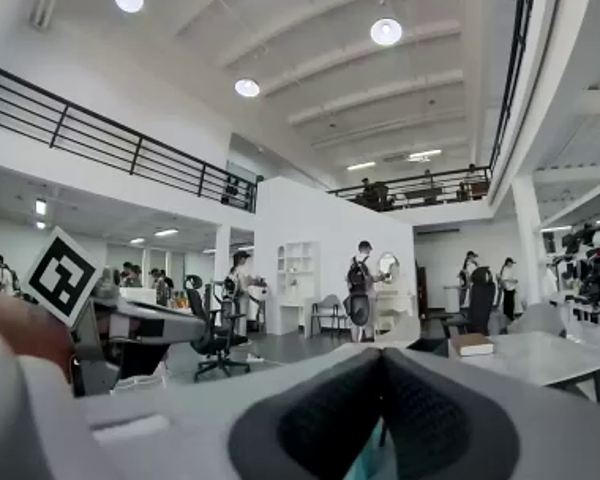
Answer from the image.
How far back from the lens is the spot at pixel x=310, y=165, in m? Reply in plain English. Maybe 8.54 meters.
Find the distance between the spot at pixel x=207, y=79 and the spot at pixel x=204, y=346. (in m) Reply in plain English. ~6.16 meters
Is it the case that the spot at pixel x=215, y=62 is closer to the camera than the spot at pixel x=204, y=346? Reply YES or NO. NO
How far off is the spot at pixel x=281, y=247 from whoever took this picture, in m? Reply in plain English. Around 5.55 meters.
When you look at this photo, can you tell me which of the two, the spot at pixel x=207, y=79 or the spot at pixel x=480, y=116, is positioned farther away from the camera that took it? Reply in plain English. My answer is the spot at pixel x=207, y=79.
